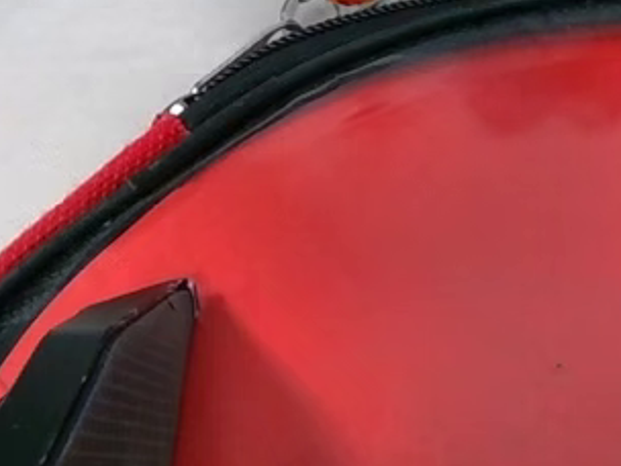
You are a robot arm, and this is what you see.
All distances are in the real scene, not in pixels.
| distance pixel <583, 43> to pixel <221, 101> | 2 inches |
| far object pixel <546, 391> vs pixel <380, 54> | Pixel <380, 54> |
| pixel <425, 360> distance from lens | 4 inches |
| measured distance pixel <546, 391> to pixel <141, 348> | 2 inches |
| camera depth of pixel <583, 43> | 5 inches |
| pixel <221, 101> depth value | 5 inches |
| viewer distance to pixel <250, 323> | 4 inches |
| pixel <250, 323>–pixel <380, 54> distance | 2 inches |
